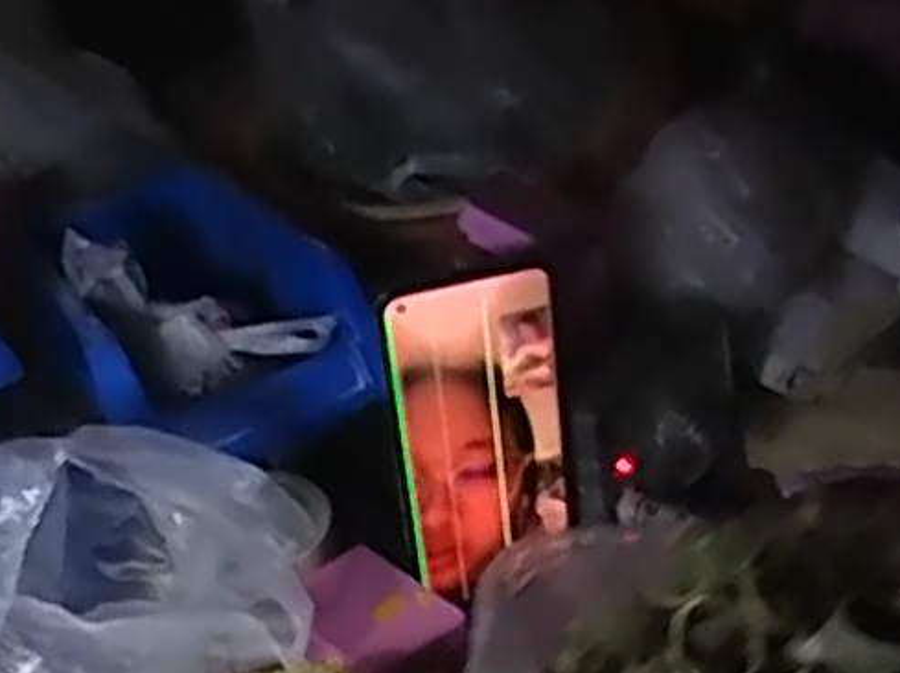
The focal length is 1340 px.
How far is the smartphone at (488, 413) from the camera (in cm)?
56.5
